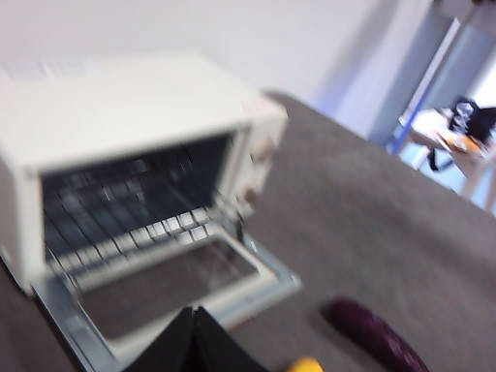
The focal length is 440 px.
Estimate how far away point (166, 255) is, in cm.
62.8
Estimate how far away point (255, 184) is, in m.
0.641
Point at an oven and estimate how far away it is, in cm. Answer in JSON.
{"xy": [119, 145], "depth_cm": 43.8}
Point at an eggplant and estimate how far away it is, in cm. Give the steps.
Location: (386, 348)
Endpoints: (380, 362), (401, 337)
Span in the image = √((401 - 380)² + (362 - 337)²) = 33 px
Real span ≈ 4.1 cm
Distance from the camera = focal length × real span / span in the image = 440 × 4.1 / 33 = 54.7 cm
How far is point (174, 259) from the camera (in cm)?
62.5
